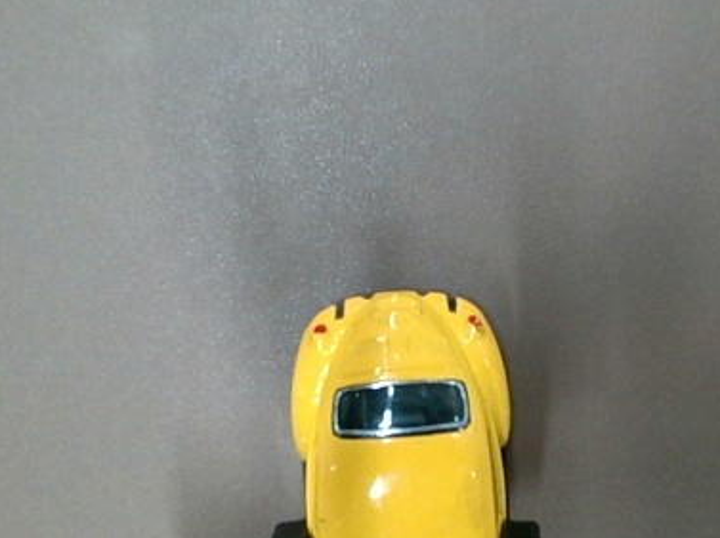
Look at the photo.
Question: Is the yellow beetle car located at (400, 485) less than 20 centimetres out from the lens?
Answer: Yes.

Question: From the camera, how far is the spot at pixel (128, 500) in centimeters? Leave out the unit.
Answer: 18.1

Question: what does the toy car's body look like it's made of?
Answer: glossy painted metal or plastic

Question: At what distance from the camera does the spot at pixel (445, 96) appear in centimeters? Leave out the unit.
Answer: 16.7

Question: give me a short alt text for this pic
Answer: a yellow toy car with a dark window sits on a plain grey surface, partly cut off at the bottom.

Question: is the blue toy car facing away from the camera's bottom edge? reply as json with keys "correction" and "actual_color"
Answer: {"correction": "the toy car isn't blue", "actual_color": "yellow"}

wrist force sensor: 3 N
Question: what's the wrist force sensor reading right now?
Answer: the wrist force sensor reads 3 N.

